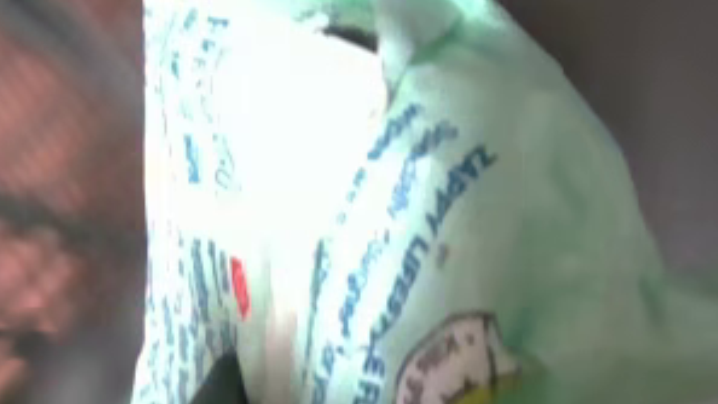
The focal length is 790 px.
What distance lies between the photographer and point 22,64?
0.415 ft

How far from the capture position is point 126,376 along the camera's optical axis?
0.788 ft

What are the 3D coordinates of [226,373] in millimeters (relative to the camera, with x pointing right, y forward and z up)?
(-15, 87, -19)

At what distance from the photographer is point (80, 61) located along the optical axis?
0.138m

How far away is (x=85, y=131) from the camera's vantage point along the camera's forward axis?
0.157m

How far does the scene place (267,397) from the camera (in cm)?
7.9

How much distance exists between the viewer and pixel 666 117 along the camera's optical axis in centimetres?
25.0

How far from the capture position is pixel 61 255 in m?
0.189

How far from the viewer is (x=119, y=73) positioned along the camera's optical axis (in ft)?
0.493

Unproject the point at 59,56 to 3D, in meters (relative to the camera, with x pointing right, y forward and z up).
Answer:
(-0.053, 0.132, 0.025)

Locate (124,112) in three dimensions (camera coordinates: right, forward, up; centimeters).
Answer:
(-5.0, 16.2, 1.9)

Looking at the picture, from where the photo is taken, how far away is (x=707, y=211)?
0.245 metres
